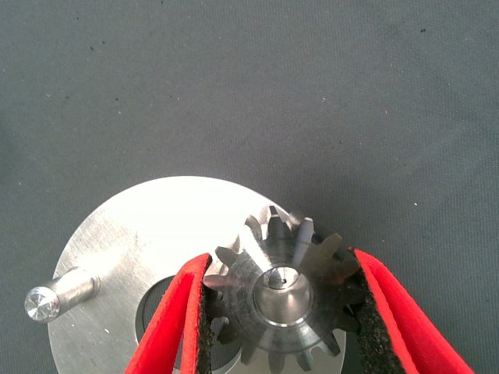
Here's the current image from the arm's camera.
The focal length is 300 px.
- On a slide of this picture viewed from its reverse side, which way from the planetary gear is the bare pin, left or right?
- right
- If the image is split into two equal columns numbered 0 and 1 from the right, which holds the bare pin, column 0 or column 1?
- column 1
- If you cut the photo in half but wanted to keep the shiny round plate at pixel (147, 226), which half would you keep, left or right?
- left
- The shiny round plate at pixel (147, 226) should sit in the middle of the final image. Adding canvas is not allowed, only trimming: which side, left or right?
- right
